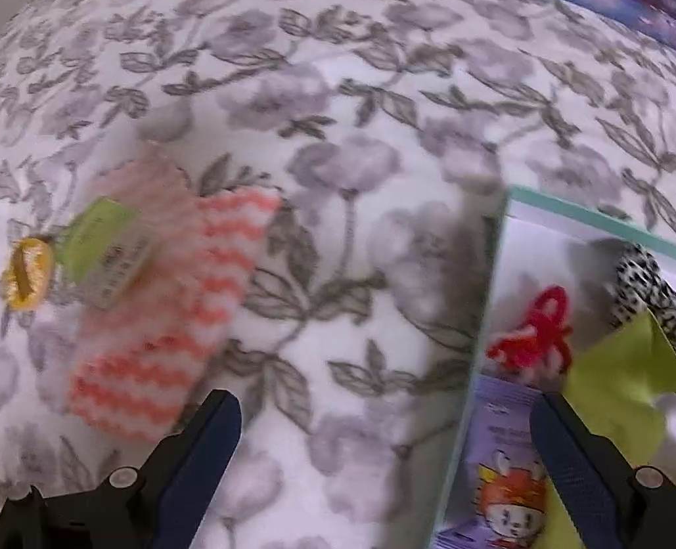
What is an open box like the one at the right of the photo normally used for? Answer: Holding or storing things
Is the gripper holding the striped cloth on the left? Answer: No, it isn't holding it
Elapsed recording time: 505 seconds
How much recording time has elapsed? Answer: 505 seconds
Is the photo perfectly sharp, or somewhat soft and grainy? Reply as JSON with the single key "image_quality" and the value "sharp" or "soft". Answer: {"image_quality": "soft"}
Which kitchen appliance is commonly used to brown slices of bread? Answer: A toaster
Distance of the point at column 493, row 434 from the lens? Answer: 0.171 metres
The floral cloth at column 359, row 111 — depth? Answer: 0.258 metres
